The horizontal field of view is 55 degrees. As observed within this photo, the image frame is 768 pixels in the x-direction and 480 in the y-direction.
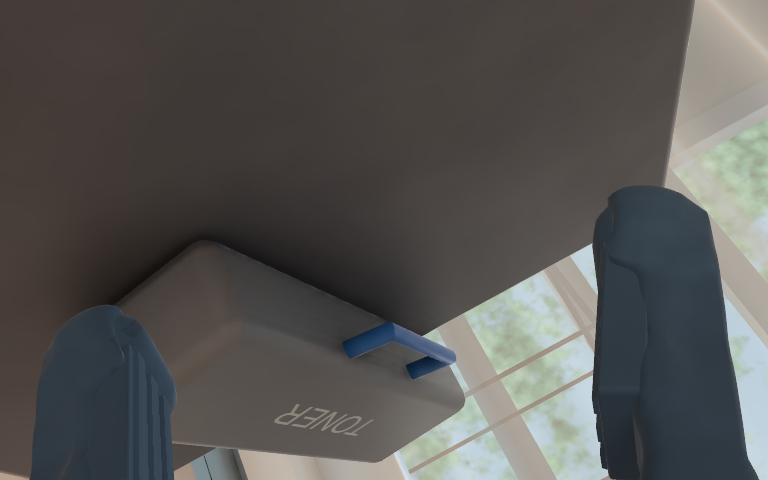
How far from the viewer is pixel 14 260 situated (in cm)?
22.9

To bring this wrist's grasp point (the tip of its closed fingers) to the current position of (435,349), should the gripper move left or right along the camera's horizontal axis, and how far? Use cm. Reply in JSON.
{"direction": "right", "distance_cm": 2.5}

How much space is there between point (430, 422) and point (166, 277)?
7.64 inches

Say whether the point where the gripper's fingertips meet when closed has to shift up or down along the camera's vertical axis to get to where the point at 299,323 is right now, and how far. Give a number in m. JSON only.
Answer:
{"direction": "down", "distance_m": 0.021}

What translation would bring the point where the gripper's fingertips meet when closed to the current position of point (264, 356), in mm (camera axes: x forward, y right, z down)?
(129, -39, 30)

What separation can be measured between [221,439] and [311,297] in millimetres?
67

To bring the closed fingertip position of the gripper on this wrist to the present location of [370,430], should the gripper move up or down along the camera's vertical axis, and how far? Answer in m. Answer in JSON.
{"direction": "down", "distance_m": 0.085}

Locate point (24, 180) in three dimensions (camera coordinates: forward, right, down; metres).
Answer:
(0.206, -0.101, -0.017)

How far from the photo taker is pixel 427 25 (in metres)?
0.22

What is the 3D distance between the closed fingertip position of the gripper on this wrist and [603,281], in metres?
0.04

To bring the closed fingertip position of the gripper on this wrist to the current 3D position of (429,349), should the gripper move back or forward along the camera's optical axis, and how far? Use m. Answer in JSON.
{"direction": "forward", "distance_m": 0.194}

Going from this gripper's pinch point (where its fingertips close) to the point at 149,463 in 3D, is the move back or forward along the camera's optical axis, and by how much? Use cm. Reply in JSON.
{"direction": "back", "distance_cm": 2.2}

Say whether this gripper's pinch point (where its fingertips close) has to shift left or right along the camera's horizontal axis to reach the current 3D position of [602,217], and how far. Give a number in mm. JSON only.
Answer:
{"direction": "right", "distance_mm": 35}

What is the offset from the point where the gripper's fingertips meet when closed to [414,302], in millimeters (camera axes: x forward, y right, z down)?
(254, 18, 22)

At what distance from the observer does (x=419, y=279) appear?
1.175ft

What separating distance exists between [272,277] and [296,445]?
0.322 ft

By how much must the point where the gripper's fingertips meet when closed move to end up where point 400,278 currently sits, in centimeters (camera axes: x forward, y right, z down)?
(22.6, 1.0, 0.8)

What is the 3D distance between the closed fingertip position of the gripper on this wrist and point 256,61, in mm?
109

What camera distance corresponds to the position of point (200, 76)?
0.666 feet

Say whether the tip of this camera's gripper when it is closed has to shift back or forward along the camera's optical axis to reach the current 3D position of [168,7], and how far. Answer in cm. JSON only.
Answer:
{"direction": "forward", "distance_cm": 5.9}
